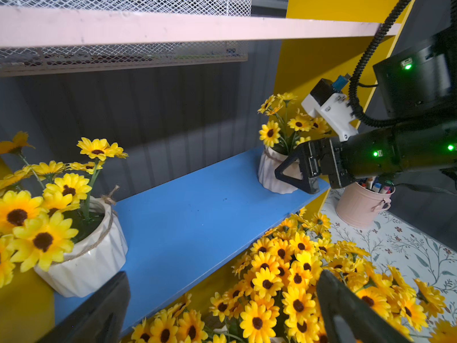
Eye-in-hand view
In this wrist-cam shot, is the white pot at column 95, row 260 on the left or the right side of the fingers?
(A) left
(B) right
Answer: A
What is the lateral distance, with direction, from the gripper tips to the blue board at column 194, row 220?
(A) right by 1.9 inches
(B) left by 1.9 inches
Answer: B
How far in front of the end effector tip, along its axis, is the white pot at column 95, row 260?
(A) 2.0 inches
(B) 3.5 inches
Answer: B
With 10 inches more along my pointing direction, would I still be short of the blue board at column 194, row 220?
(A) Yes
(B) No
Answer: B
